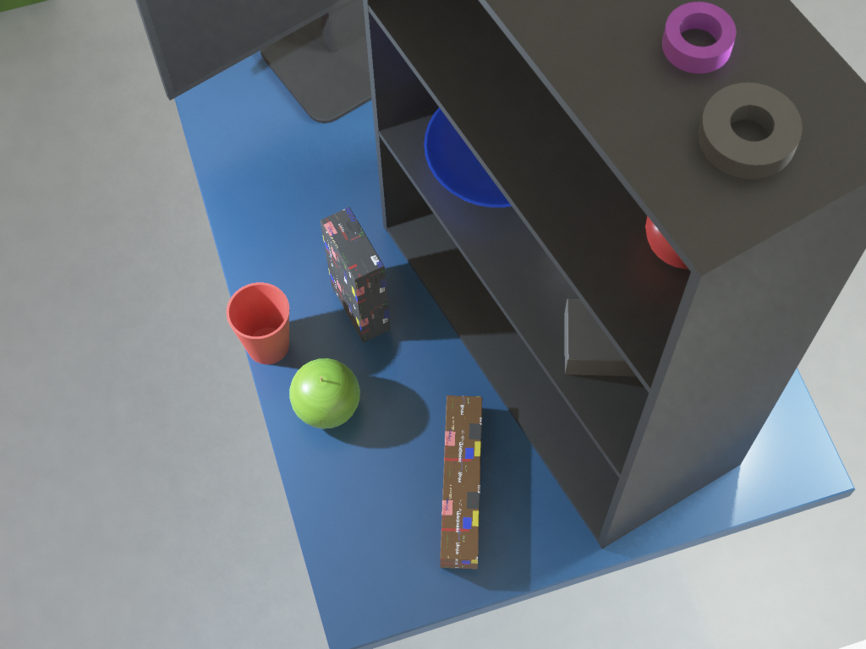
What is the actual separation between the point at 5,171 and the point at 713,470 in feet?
6.222

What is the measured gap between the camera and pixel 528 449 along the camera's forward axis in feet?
5.250

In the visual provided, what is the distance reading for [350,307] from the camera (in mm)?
1630

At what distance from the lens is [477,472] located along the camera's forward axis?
1.550m

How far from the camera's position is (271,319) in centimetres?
165.5

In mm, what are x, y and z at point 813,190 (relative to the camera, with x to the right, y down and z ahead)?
(276, -97, 964)

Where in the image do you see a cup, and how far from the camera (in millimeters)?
(260, 319), 1654 millimeters

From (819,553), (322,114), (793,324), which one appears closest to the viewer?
(793,324)

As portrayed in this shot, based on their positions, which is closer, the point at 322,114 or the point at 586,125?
the point at 586,125

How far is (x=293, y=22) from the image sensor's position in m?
1.722

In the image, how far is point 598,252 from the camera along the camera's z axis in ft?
3.931

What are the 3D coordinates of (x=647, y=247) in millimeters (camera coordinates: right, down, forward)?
(193, -70, 1200)

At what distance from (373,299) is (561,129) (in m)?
0.405

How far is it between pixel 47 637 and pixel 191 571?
28.1 cm

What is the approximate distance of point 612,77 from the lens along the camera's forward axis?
1.010 meters

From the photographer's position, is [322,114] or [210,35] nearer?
[210,35]

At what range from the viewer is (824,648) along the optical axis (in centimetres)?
240.7

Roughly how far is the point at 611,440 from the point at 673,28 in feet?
1.608
